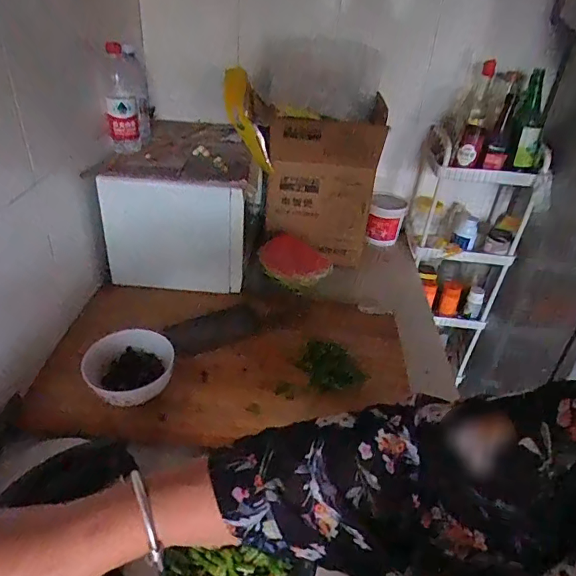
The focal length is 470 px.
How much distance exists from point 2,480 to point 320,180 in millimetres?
841

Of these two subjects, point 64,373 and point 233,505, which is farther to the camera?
point 64,373

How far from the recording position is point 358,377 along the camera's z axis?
90.1 centimetres

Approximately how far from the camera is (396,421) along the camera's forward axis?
33.3cm

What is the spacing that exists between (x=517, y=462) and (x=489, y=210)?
1.294m

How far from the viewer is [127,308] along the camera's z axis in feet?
3.497

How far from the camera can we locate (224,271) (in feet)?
3.557

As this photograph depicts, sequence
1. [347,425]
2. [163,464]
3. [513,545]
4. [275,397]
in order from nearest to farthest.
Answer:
[513,545] → [347,425] → [163,464] → [275,397]

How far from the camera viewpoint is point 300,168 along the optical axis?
1098 millimetres

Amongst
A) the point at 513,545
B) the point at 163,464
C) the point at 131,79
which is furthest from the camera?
the point at 131,79

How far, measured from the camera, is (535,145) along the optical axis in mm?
1249

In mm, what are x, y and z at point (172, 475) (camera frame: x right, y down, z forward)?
(-76, 124, 313)

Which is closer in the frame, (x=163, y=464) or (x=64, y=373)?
(x=163, y=464)

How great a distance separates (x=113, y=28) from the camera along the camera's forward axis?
3.135ft

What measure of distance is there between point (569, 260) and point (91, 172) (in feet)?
4.210

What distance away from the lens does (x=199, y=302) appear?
3.663ft

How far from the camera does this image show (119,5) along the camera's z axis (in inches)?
37.97

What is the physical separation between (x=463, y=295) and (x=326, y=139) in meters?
0.709

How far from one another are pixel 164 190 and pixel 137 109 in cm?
23.7

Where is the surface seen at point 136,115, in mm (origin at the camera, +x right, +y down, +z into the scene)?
(-335, -382, 1043)

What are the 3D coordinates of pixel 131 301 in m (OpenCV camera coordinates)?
(-0.354, 0.031, 1.070)
